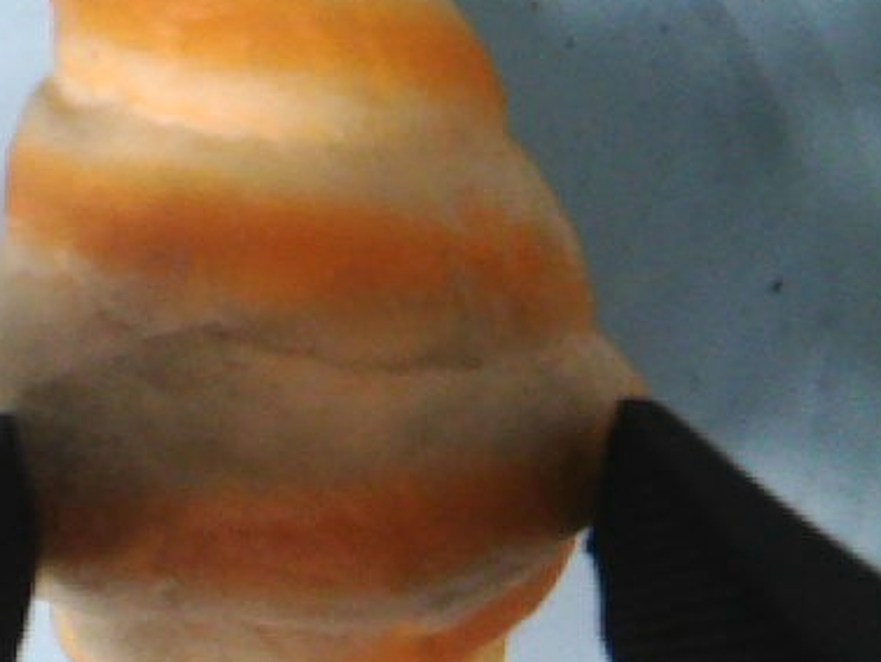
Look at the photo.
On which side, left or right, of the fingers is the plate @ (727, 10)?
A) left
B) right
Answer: B
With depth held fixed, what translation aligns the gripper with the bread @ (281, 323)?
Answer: 0.5 cm left and 1.9 cm up
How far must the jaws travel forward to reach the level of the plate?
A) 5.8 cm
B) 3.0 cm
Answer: A
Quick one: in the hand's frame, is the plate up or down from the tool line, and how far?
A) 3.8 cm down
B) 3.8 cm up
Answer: B
